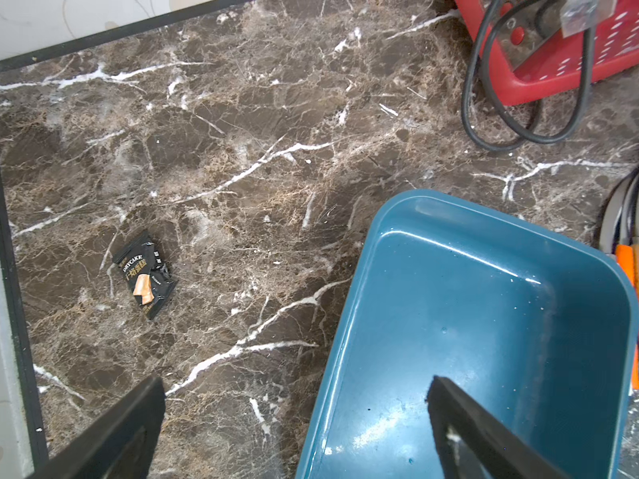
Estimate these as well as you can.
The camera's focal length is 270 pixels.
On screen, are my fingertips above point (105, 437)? yep
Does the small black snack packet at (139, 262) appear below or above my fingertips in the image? above
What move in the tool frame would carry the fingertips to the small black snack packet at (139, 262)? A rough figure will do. 0.17 m to the left, 0.06 m down, 0.18 m forward
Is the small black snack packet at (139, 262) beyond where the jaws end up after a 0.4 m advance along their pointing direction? nope
